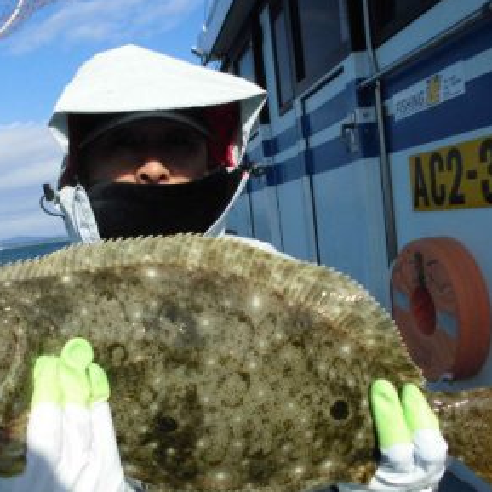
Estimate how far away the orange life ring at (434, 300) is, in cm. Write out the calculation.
Edges: (440, 236), (440, 381)
True size ≈ 26.8 cm
Apparent size = 381 - 236 = 145 px
Focal length ≈ 640 px
Distance from the camera = focal length * true size / apparent size = 640 * 26.8 / 145 = 118.3 cm
